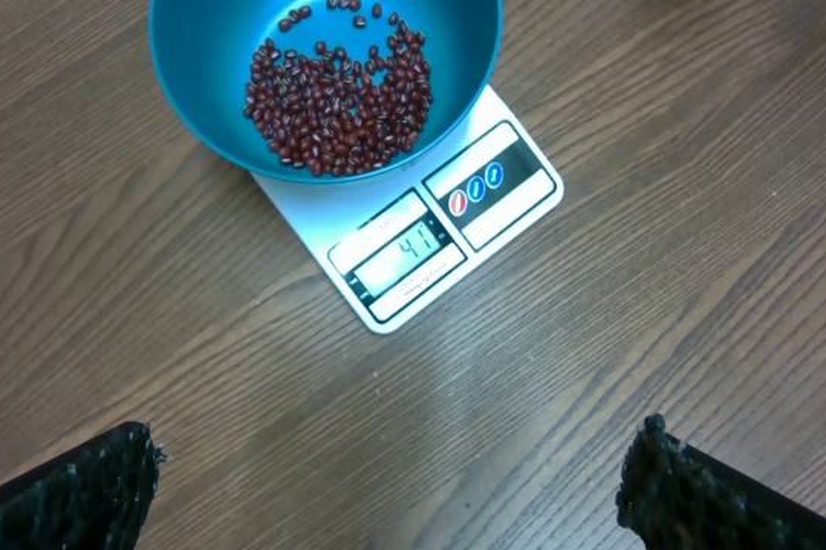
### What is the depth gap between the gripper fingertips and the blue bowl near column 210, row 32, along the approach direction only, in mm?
Still 232 millimetres.

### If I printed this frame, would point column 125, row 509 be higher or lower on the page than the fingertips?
In the frame, point column 125, row 509 appears lower than the fingertips.

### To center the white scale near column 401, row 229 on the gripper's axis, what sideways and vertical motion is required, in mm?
The alignment correction needed for the white scale near column 401, row 229 in the gripper frame is 2 millimetres right and 36 millimetres down.

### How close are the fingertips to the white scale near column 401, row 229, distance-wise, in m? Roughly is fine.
The fingertips are 0.22 metres from the white scale near column 401, row 229.

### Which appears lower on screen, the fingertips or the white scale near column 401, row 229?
In the 2D image, the fingertips appear lower than the white scale near column 401, row 229.

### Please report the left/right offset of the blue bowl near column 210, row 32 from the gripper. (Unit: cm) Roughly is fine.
Roughly 10 centimetres left.

